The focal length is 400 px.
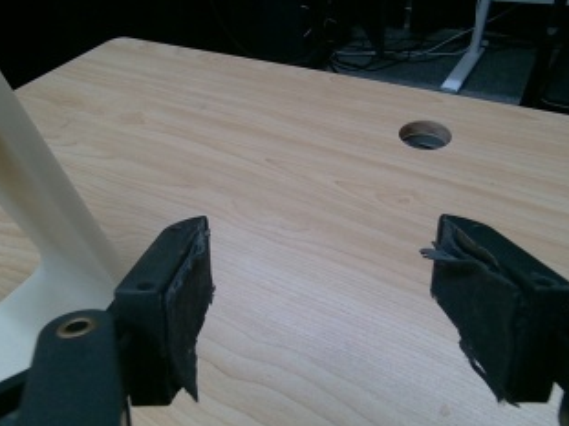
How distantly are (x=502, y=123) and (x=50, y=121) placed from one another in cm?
51.8

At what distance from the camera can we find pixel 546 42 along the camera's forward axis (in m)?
0.852

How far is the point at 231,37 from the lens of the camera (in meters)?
1.649

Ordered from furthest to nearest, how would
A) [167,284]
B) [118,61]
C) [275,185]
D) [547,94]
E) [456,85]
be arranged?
[456,85] > [547,94] > [118,61] > [275,185] > [167,284]

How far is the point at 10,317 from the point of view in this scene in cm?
27.8

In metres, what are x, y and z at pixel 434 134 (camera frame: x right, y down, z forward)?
(0.152, -0.079, 0.399)

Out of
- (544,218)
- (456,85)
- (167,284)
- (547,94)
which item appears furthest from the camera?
(456,85)

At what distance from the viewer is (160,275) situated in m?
0.073

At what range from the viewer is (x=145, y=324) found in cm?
6.8

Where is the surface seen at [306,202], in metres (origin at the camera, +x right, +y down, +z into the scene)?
(0.019, -0.009, 0.345)

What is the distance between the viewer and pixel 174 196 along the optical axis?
1.209ft

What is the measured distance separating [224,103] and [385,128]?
195 mm

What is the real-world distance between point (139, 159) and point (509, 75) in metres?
1.794

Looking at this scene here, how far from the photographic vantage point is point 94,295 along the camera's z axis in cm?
27.3

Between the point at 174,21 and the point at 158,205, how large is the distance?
50.53 inches

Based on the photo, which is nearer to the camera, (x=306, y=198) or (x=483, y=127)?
(x=306, y=198)

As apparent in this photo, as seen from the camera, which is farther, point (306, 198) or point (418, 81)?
point (418, 81)

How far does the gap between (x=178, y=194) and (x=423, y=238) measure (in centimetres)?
21.8

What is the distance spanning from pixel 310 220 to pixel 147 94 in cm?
31.7

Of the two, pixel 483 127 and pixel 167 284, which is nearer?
pixel 167 284

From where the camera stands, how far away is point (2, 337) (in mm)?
268

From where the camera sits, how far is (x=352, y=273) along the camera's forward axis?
0.289 meters

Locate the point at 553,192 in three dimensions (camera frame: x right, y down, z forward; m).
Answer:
(0.220, -0.016, 0.321)
